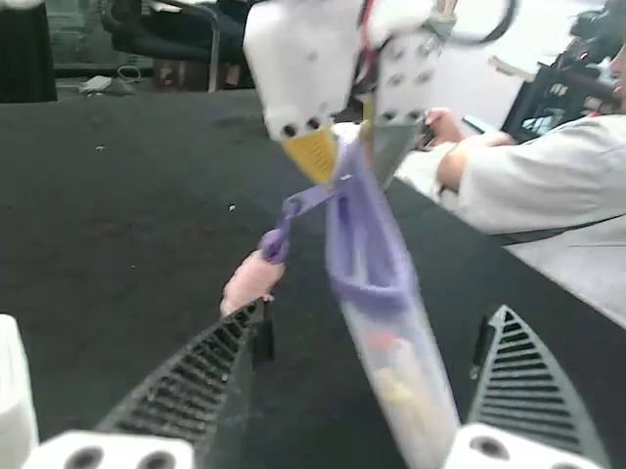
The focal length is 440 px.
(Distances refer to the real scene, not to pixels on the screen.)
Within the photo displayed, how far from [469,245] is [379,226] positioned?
1.136ft

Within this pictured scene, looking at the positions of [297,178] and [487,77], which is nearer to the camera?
[297,178]

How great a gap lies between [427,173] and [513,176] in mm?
222

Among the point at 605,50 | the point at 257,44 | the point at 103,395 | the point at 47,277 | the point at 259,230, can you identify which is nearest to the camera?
the point at 257,44

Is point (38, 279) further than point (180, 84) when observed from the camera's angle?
No

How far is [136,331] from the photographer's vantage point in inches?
13.05

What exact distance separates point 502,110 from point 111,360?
2.458m

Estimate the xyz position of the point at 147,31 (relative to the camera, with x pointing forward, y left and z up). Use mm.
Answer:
(1822, 653, 808)

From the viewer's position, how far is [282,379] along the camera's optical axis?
32.0cm

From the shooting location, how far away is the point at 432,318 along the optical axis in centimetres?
39.6

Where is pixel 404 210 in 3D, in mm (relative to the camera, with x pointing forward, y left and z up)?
(532, -117, 23)

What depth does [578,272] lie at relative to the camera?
1.826 ft

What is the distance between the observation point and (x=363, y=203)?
0.195 m

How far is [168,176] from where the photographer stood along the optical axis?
0.501m

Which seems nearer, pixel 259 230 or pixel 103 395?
pixel 103 395

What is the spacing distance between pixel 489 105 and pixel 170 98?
215.9cm

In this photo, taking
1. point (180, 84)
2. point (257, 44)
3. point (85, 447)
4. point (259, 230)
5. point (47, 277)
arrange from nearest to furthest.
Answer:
point (85, 447)
point (257, 44)
point (47, 277)
point (259, 230)
point (180, 84)

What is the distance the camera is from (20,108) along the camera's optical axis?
0.561m

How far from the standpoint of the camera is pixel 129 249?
398 mm

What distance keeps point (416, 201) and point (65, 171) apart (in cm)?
40.2

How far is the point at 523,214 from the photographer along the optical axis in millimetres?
615

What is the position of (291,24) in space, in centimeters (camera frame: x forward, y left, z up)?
(16.4, 0.6, 7.5)

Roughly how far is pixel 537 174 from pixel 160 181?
487 millimetres
